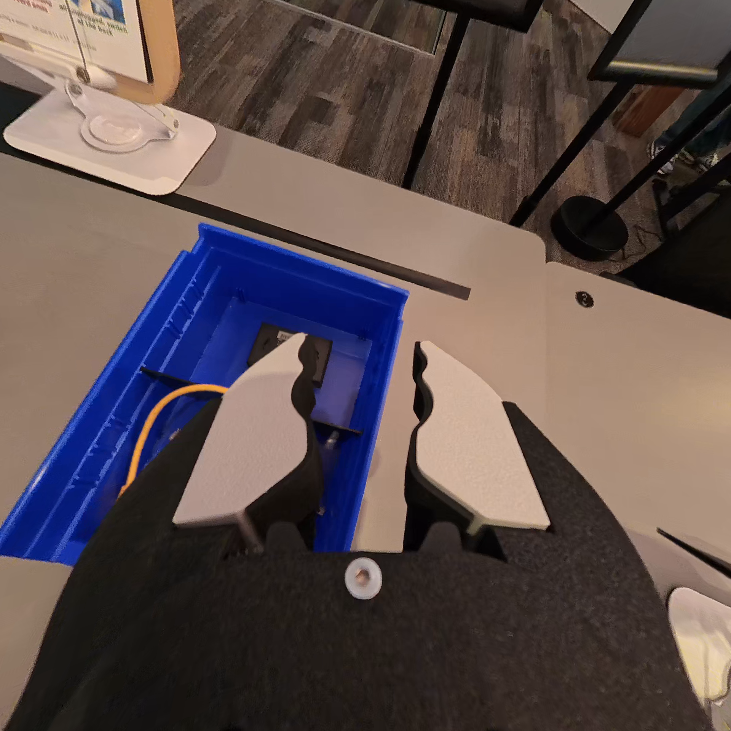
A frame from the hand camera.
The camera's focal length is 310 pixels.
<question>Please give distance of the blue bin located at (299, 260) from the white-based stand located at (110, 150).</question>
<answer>I'd say 36.0 cm.</answer>
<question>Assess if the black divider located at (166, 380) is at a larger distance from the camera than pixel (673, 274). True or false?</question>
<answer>False.</answer>
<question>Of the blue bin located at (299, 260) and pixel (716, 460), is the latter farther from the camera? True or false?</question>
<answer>True.</answer>
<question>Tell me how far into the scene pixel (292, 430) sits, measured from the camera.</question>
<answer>8.0 cm from the camera.</answer>
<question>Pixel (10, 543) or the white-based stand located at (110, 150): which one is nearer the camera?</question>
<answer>Looks like pixel (10, 543).</answer>
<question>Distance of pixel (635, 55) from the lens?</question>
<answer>44.0 cm, roughly.</answer>
